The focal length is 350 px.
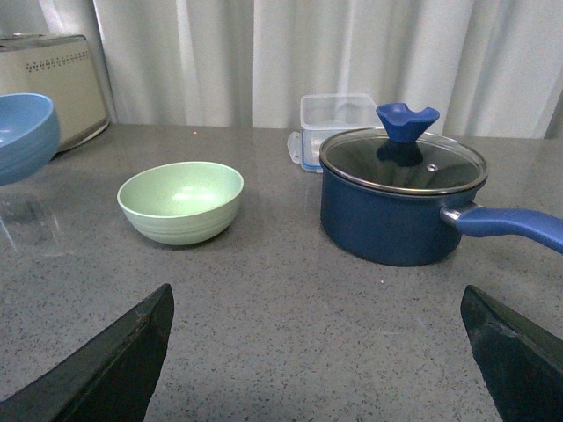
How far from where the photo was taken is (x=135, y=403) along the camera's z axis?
0.079m

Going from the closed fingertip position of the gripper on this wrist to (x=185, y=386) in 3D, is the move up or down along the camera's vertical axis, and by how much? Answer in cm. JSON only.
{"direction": "down", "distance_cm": 9.5}

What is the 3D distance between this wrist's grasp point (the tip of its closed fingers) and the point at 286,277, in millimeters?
235

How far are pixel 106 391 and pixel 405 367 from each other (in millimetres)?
230

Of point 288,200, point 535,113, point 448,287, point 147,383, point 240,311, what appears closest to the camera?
point 147,383

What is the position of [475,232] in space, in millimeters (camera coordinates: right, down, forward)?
(158, 14, 284)

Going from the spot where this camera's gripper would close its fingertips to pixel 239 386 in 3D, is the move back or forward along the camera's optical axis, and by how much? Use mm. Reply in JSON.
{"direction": "forward", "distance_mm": 137}

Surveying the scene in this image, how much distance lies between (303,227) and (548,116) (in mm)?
599

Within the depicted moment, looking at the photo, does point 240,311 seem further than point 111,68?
No

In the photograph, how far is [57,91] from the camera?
589 mm

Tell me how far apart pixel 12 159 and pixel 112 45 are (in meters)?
0.441

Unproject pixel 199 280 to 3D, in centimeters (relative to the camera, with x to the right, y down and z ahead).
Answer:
(-7.8, 6.2, 33.0)

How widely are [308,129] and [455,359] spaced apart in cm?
36.5

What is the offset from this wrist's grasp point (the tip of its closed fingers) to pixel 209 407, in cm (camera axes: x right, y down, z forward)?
(-5.5, 10.2, 12.5)

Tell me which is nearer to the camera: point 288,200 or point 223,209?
point 223,209

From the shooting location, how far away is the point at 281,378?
242mm

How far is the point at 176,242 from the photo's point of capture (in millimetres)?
352

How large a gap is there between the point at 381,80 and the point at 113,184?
0.518 meters

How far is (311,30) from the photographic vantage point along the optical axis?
25.66 inches

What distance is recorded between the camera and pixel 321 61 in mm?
673

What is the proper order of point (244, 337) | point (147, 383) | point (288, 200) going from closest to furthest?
point (147, 383)
point (244, 337)
point (288, 200)

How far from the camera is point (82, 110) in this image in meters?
0.653

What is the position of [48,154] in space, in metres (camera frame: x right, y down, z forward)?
(-0.255, -0.067, 0.380)

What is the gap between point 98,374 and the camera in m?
0.066

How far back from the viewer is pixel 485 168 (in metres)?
0.332

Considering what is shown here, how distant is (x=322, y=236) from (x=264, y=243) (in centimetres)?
6.6

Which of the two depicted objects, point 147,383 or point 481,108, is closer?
point 147,383
